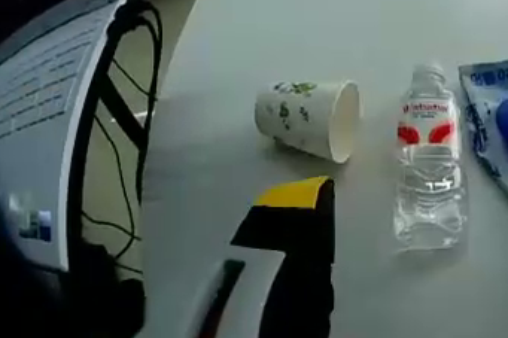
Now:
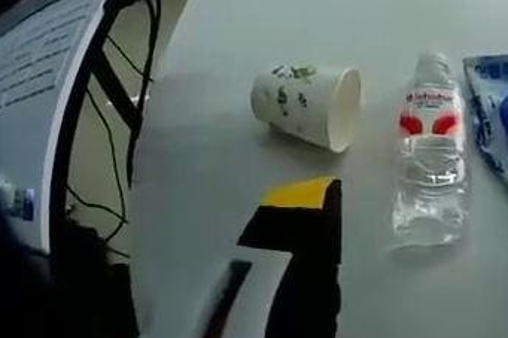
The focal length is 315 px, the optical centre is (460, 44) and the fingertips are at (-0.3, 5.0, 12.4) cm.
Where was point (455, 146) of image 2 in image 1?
[451, 154]
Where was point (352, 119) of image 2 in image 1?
[352, 131]
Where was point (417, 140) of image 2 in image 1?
[415, 149]
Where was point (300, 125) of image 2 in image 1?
[302, 138]
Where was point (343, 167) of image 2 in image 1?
[345, 177]
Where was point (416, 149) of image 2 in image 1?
[414, 158]
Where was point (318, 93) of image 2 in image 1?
[318, 106]
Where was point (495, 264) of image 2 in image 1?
[494, 266]
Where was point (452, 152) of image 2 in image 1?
[448, 160]
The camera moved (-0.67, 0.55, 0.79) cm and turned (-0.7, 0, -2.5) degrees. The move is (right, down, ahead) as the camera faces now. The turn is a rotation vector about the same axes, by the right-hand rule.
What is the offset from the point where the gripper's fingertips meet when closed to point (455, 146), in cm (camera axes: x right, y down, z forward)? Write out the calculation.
Match in image 1: (451, 154)
Lens distortion: small
Corrected for the turn = (451, 154) rotated by (0.7, 0, 2.5) degrees = (446, 149)
Shift in x = 446 - 455 = -9 px, too small to triangulate
Estimated depth ≈ 21.0 cm
Right of the camera ≈ -0.4 cm
Down from the camera ≈ 7.1 cm
From the fingertips = (right, down, depth) - fingertips = (-0.4, 7.1, 21.0) - (-0.3, 5.0, 12.4) = (-0.1, 2.1, 8.6) cm
Between the fingers? no
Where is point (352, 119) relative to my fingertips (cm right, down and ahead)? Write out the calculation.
Match in image 1: (352, 131)
Lens distortion: small
Corrected for the turn = (352, 131) rotated by (0.7, 0, 2.5) degrees = (349, 122)
Shift in x = 349 - 352 = -3 px, too small to triangulate
Estimated depth ≈ 26.2 cm
Right of the camera ≈ -9.6 cm
Down from the camera ≈ 6.7 cm
From the fingertips = (right, down, depth) - fingertips = (-9.6, 6.7, 26.2) - (-0.3, 5.0, 12.4) = (-9.3, 1.7, 13.8) cm
Between the fingers? no
